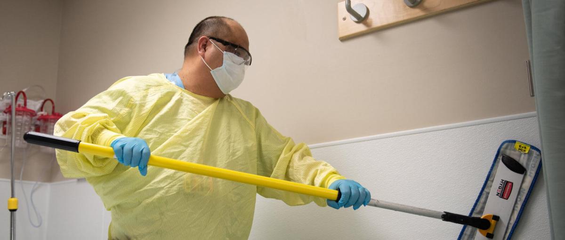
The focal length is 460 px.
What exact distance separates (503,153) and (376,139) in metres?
0.41

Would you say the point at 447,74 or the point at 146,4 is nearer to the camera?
the point at 447,74

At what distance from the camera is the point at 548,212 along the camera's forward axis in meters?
1.06

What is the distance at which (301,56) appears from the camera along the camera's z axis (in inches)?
75.7

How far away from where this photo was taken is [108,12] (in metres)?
2.74

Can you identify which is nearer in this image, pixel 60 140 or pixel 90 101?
pixel 60 140

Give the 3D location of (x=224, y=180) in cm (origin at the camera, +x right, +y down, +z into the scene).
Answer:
(-18, 19, 144)

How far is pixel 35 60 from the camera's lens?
9.07 feet

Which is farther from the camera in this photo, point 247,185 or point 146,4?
point 146,4

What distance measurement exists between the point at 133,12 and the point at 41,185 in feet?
3.68

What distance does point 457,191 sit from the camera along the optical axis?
1478 millimetres

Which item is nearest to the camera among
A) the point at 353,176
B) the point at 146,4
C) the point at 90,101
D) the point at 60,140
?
the point at 60,140

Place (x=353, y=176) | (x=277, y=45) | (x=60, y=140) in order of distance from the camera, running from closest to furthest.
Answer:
(x=60, y=140) → (x=353, y=176) → (x=277, y=45)

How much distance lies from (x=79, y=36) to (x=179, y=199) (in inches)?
73.8

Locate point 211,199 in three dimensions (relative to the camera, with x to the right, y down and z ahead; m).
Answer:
(-0.22, 0.25, 1.42)

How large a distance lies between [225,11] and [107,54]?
2.83ft

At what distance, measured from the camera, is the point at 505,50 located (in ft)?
4.93

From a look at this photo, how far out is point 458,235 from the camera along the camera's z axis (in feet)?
4.76

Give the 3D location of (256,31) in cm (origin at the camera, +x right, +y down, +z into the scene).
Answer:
(-12, -40, 209)

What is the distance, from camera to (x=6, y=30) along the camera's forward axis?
2.66 m

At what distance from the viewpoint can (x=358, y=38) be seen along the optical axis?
1798 mm

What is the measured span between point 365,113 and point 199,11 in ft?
3.57

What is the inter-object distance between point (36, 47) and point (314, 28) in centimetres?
184
